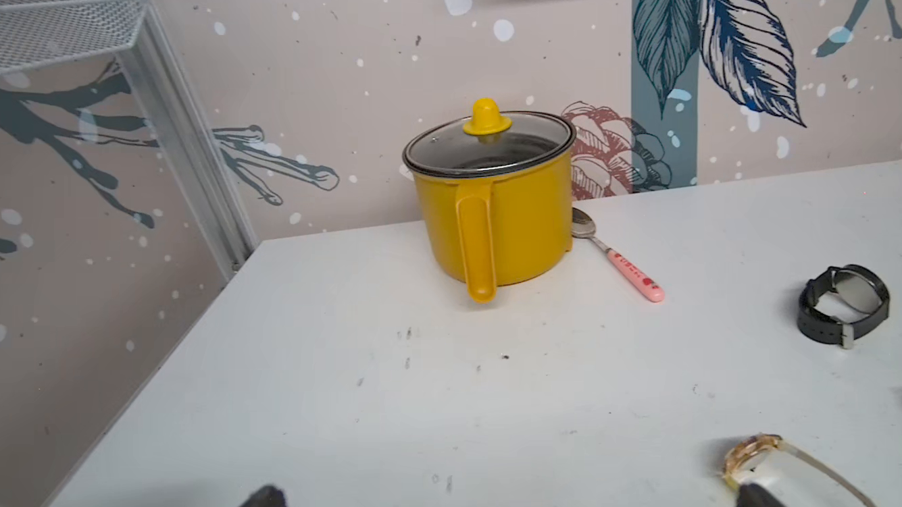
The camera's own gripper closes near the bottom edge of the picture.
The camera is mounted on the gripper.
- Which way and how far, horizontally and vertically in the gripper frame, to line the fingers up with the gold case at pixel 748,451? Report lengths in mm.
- It's 146mm right and 138mm down.
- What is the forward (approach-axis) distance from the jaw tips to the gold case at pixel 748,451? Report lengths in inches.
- About 5in.
